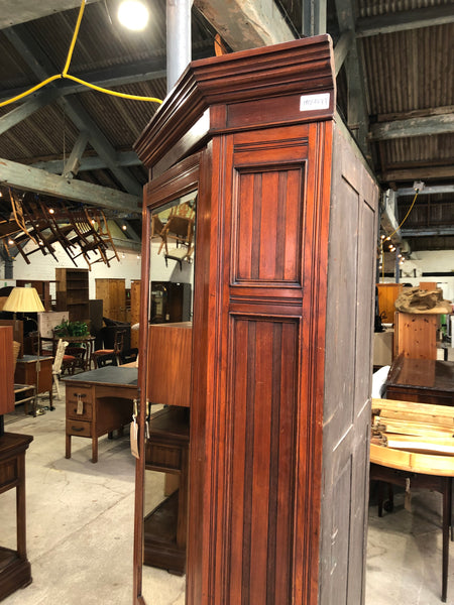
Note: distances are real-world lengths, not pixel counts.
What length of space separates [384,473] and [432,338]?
2782 millimetres

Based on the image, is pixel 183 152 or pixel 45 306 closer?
pixel 183 152

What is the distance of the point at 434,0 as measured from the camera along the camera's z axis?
4.34 m

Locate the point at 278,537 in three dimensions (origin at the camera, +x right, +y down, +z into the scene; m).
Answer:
(0.14, 0.64, 1.14)

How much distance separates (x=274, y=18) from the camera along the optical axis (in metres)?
2.76

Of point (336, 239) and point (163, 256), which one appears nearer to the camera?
point (336, 239)

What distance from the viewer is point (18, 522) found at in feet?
8.07

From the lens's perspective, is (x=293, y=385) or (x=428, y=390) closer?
(x=293, y=385)

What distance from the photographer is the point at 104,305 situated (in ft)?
43.1

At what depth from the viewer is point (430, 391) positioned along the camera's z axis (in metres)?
3.67

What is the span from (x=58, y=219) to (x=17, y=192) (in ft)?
2.77

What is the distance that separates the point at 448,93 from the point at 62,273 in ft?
30.1

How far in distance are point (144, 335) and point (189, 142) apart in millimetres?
794

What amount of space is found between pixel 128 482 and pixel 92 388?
39.7 inches

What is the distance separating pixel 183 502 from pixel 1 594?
1.72m

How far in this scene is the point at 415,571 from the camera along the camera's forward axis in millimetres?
2652

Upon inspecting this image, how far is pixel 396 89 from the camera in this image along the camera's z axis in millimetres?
5746

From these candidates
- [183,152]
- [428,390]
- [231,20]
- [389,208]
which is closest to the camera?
[183,152]

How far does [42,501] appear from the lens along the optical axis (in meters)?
3.49

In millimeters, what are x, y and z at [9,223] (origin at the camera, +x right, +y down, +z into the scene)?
(-4089, -1490, 7938)

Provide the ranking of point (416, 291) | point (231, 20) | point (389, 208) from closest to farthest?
point (231, 20) < point (416, 291) < point (389, 208)

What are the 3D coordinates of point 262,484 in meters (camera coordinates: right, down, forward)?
(0.10, 0.50, 1.15)

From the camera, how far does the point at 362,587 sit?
5.99ft
